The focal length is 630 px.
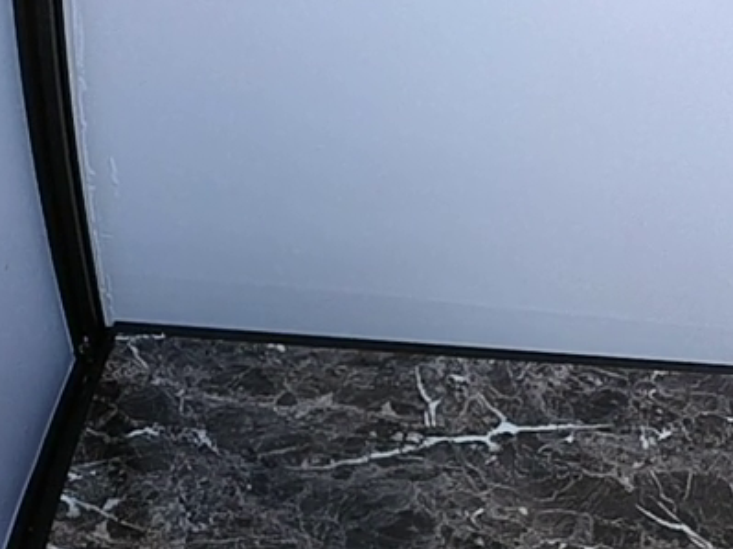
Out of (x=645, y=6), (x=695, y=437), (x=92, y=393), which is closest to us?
(x=645, y=6)

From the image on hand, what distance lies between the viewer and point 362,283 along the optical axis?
1.898ft

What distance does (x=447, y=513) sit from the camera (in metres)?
0.45

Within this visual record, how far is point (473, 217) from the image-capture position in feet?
1.77

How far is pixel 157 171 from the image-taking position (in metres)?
0.50

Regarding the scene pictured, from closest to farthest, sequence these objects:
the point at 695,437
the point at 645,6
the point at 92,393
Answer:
the point at 645,6
the point at 92,393
the point at 695,437

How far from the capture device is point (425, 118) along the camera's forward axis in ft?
1.60

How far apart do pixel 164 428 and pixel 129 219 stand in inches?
7.37

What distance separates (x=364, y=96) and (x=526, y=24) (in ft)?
0.45

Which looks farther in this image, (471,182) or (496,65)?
(471,182)

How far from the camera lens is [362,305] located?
593mm

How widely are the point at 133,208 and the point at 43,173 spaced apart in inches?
3.44

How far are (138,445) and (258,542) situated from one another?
5.05 inches

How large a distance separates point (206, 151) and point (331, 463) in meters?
0.27

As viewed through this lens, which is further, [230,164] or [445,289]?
[445,289]

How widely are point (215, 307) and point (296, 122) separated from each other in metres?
0.20

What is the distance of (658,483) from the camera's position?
19.15 inches

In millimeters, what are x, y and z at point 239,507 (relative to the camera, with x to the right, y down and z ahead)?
(-91, 168, 426)

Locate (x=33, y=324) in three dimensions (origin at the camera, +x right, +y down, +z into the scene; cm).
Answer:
(-28.0, 3.8, 47.9)

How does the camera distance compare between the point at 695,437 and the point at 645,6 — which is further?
the point at 695,437

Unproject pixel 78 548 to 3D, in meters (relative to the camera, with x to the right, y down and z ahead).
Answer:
(-0.201, 0.188, 0.376)

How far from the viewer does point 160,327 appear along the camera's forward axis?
585 mm

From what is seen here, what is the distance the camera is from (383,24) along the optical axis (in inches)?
17.39
